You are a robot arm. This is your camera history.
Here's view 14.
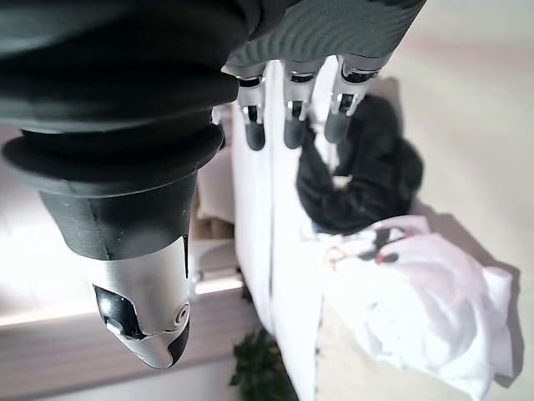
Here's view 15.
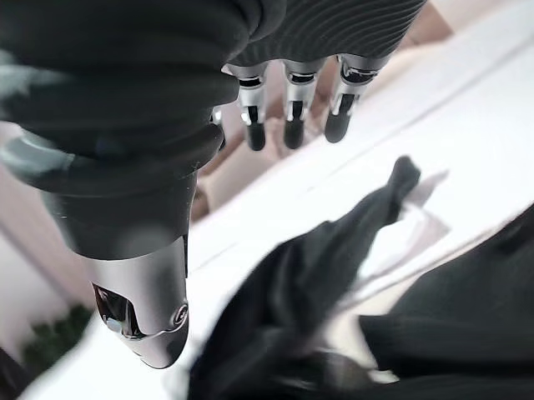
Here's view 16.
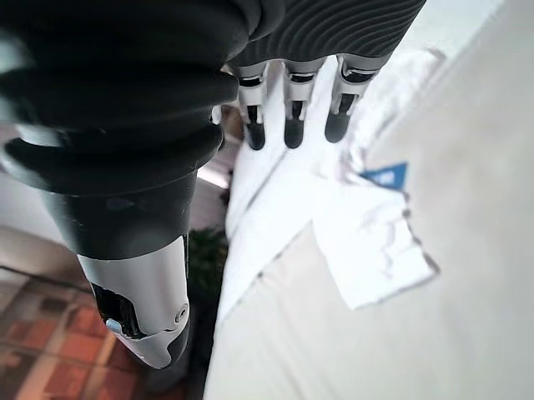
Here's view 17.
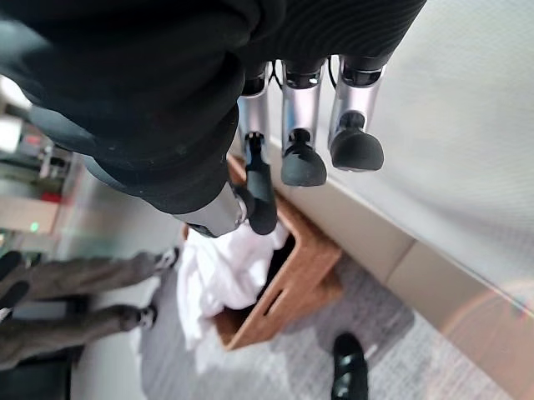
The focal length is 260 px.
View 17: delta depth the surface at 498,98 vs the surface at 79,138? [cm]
6.9 centimetres
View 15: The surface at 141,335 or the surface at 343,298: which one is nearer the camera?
The surface at 141,335
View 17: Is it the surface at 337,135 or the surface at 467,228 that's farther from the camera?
The surface at 467,228
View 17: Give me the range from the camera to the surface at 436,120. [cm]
15.8 centimetres
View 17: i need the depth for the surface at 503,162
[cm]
13.7 centimetres
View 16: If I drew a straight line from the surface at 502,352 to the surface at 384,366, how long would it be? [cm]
13.4 centimetres
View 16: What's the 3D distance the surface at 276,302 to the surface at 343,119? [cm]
52.9 centimetres
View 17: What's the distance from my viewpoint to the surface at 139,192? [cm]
7.6 centimetres
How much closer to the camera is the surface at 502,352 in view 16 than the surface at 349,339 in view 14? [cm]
31.5 centimetres
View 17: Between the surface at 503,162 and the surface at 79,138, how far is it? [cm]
18.6 centimetres
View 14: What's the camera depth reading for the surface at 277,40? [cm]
9.5 centimetres
